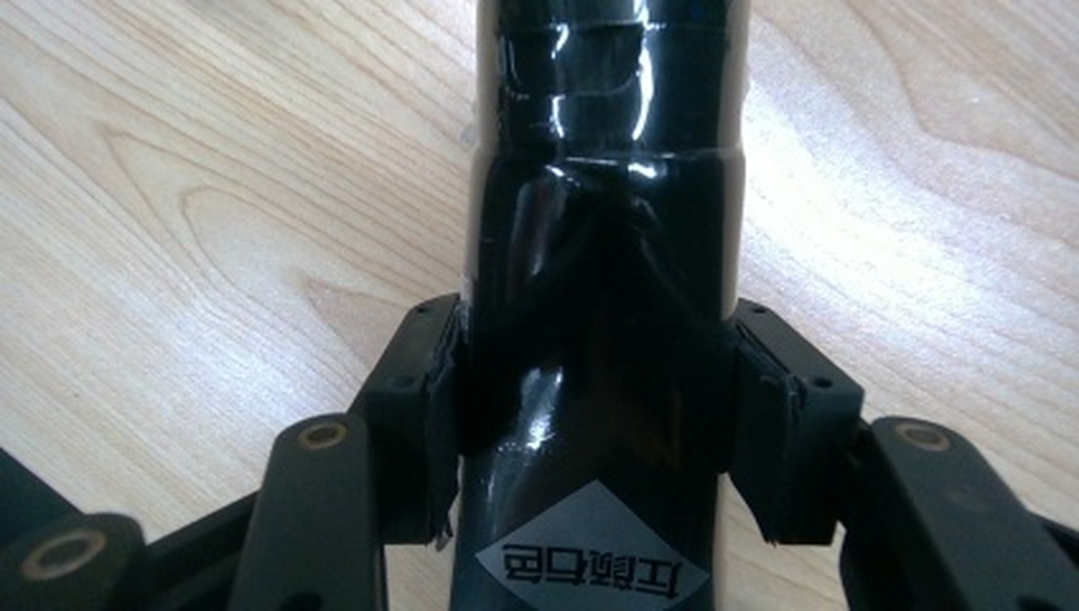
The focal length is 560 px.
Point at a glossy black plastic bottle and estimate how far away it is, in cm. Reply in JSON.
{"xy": [609, 184], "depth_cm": 7.0}
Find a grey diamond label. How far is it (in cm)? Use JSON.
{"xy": [586, 558], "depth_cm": 7.8}
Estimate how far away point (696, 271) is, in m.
0.075
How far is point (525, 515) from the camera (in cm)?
7.8
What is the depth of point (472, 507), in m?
0.082
